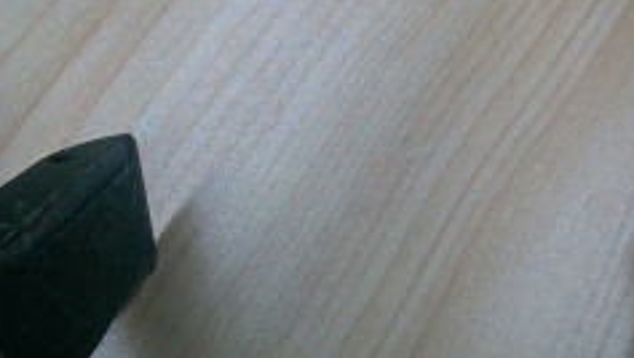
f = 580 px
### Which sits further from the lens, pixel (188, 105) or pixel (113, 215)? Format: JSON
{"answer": "pixel (188, 105)"}

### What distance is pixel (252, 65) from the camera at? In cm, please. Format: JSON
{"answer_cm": 11}

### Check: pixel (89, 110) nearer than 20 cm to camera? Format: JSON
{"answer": true}

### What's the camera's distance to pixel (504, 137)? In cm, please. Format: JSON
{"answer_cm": 10}

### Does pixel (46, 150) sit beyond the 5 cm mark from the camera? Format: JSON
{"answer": true}

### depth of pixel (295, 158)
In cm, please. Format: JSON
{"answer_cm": 10}

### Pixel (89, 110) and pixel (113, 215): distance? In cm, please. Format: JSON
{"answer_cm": 4}

